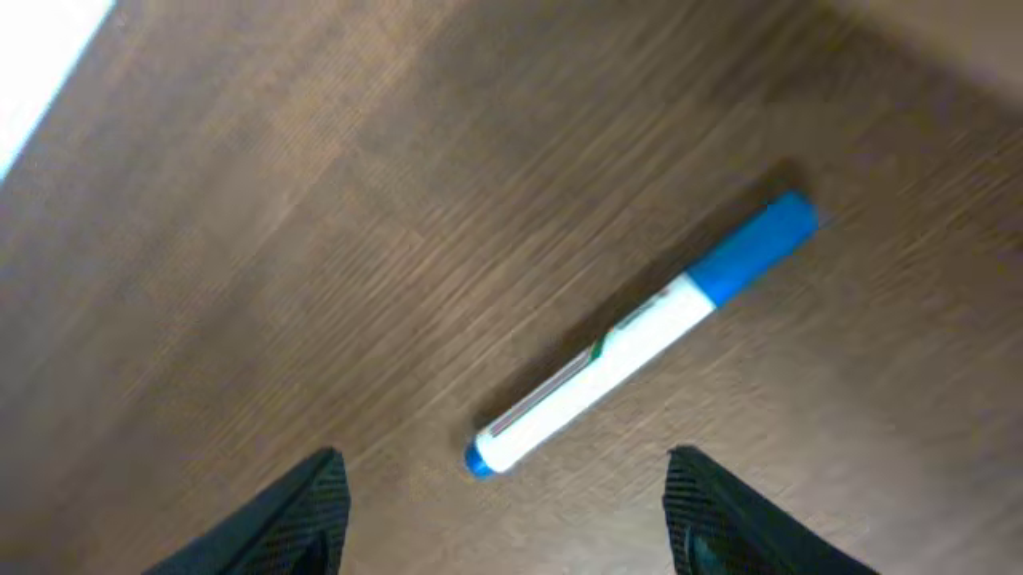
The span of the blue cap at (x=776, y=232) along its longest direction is 1.5 inches.
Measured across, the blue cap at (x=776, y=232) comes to 0.6 inches.
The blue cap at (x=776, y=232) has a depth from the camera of 6.1 inches.
